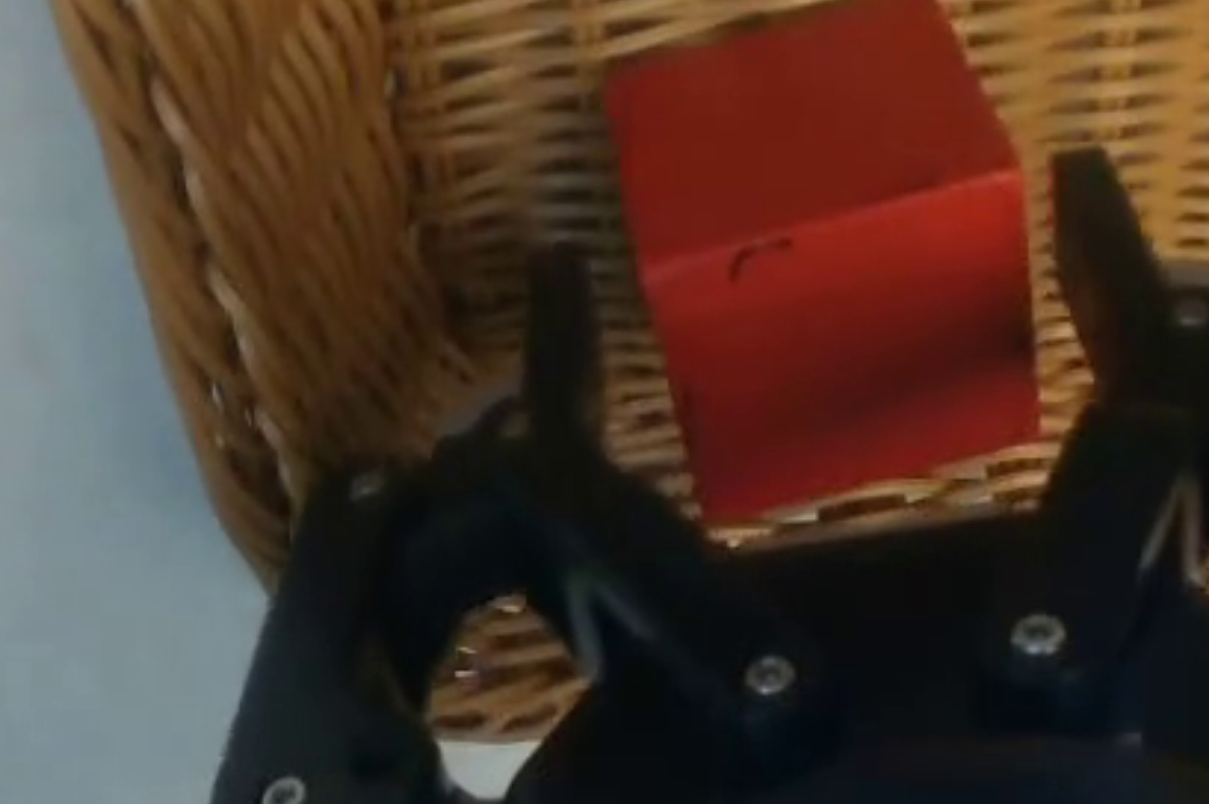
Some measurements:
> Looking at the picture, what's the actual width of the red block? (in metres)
0.049 m.
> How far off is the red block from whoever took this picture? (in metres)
0.239 m.
